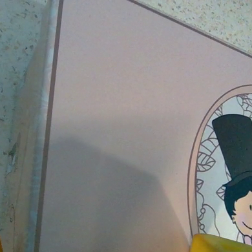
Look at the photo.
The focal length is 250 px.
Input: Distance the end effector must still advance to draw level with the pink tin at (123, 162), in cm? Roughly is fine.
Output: 1
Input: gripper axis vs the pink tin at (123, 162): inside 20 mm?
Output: Nope.
